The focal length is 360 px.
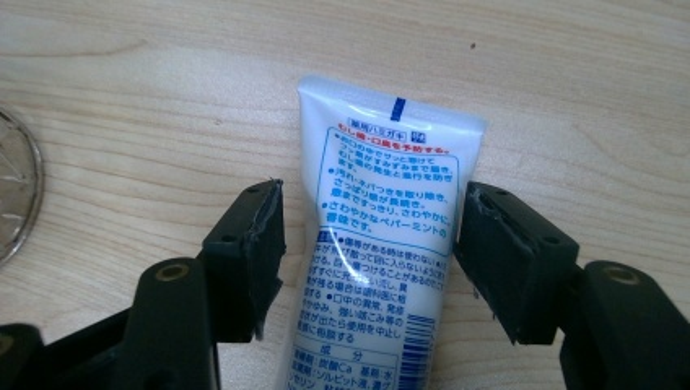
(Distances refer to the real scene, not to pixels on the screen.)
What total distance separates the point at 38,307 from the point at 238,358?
2.72 inches

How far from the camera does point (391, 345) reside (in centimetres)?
8.2

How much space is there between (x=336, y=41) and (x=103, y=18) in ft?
0.29

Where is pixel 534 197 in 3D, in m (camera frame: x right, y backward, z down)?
(0.064, -0.119, 0.001)

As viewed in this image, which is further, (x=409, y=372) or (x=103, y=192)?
(x=103, y=192)

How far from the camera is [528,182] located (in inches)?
4.70

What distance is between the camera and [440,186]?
3.89 inches

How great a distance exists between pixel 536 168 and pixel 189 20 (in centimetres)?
13.5

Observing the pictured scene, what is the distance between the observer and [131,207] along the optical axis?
12.1cm

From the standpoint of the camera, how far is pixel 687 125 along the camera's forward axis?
0.398ft

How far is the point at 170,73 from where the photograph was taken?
0.13m

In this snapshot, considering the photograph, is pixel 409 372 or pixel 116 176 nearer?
pixel 409 372

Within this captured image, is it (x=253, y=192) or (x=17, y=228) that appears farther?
(x=17, y=228)

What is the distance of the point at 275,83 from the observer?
0.13 metres

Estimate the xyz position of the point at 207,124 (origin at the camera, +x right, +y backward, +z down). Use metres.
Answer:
(-0.048, -0.124, -0.025)

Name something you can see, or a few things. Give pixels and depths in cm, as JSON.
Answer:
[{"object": "white toothpaste tube", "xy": [383, 242], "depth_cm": 8.9}]

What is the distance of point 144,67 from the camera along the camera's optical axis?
12.8 cm

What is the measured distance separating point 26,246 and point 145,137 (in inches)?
2.11
